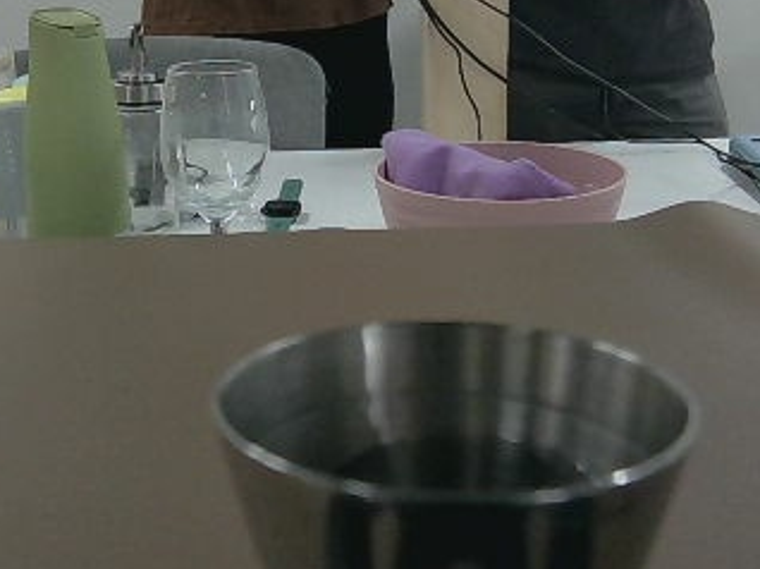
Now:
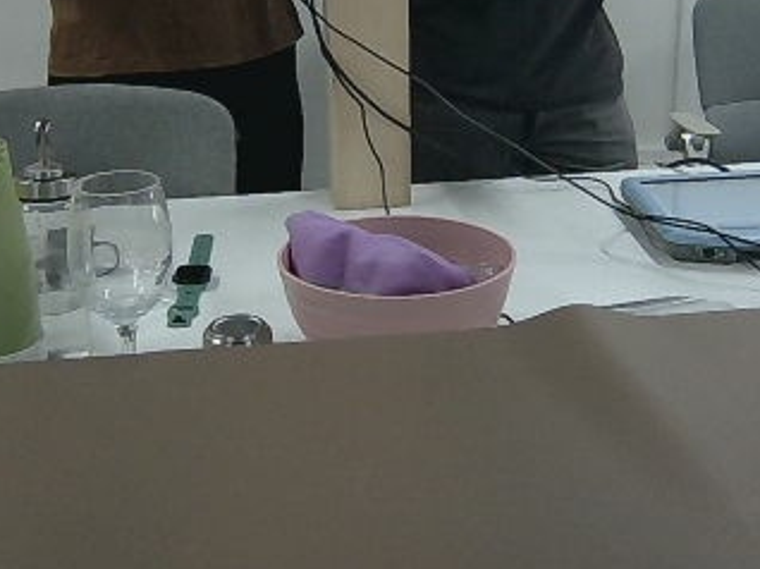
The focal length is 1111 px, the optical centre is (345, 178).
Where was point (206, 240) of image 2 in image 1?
[296, 183]
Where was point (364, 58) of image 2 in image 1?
[463, 1]
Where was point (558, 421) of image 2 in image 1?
[684, 294]
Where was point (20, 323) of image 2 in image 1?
[110, 206]
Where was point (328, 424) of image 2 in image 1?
[433, 289]
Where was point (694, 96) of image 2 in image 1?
out of view
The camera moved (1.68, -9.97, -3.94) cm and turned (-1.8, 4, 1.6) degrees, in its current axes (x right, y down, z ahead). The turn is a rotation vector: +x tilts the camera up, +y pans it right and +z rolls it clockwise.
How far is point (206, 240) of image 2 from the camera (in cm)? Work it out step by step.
Match in image 1: (296, 183)
Lens distortion: small
Without the rotation = (296, 183) rotated by (1.8, -4, -1.6) degrees = (218, 150)
Shift in y = 150 - 240 = -90 px
Pixels from centre = 150 - 178 = -28 px
Depth = (focal length * move down - pixels from centre * move ahead) / shift = (1111 * (-9.97) - (-28) * (-3.94)) / (-90) = (-11076.67 - 110.32) / (-90) = -11186.99 / (-90) = 124.3 cm
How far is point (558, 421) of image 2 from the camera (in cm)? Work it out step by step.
Match in image 1: (684, 294)
Lens distortion: small
Without the rotation = (684, 294) rotated by (1.8, -4, -1.6) degrees = (603, 249)
Shift in y = 249 - 421 = -172 px
Pixels from centre = 249 - 178 = 71 px
Depth = (focal length * move down - pixels from centre * move ahead) / shift = (1111 * (-9.97) - 71 * (-3.94)) / (-172) = (-11076.67 - (-279.74)) / (-172) = -10796.93 / (-172) = 62.8 cm
